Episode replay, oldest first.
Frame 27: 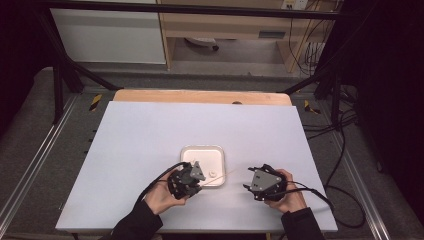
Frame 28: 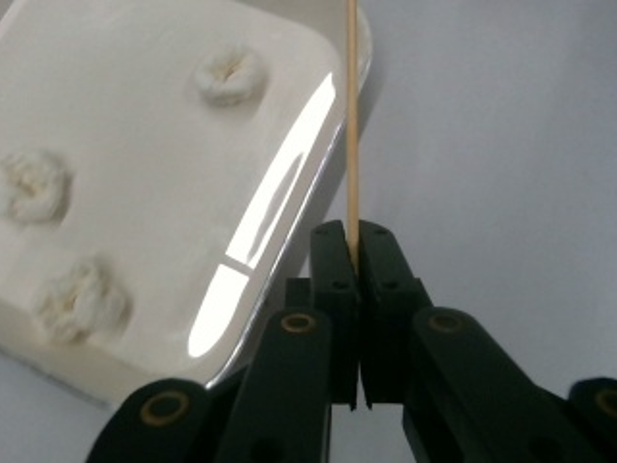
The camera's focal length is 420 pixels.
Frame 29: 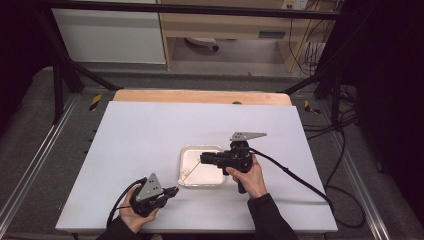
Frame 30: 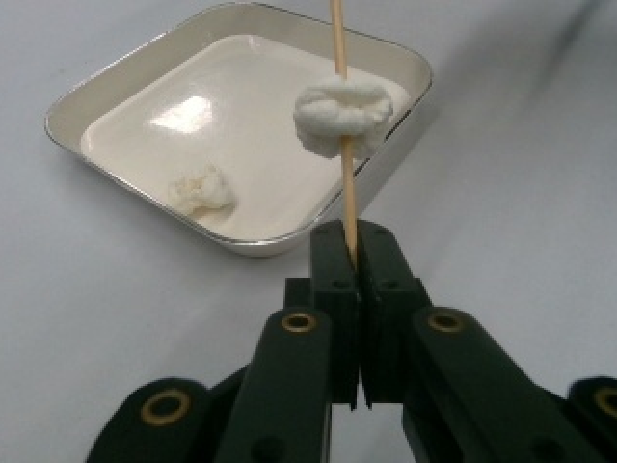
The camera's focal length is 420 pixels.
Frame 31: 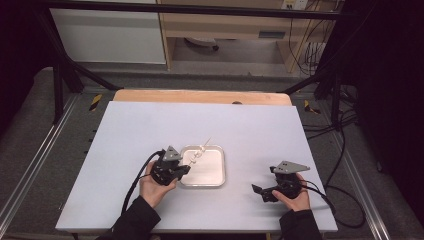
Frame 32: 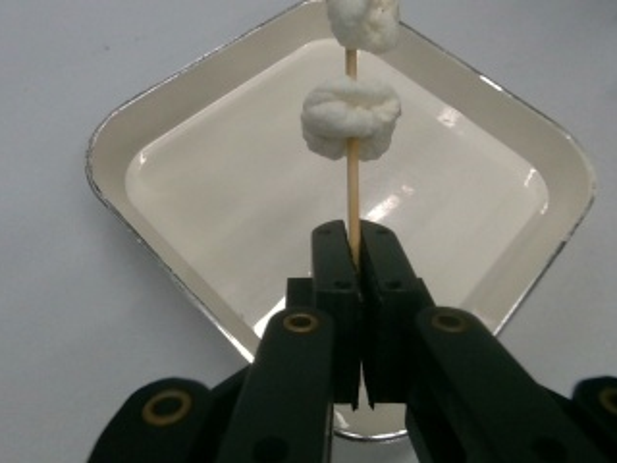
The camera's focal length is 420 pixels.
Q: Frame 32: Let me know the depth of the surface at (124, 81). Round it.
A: About 7 inches.
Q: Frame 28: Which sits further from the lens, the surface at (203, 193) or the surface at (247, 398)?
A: The more distant is the surface at (203, 193).
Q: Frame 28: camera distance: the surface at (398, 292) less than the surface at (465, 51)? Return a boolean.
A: true
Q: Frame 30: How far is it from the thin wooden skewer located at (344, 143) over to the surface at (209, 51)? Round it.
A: About 8 inches apart.
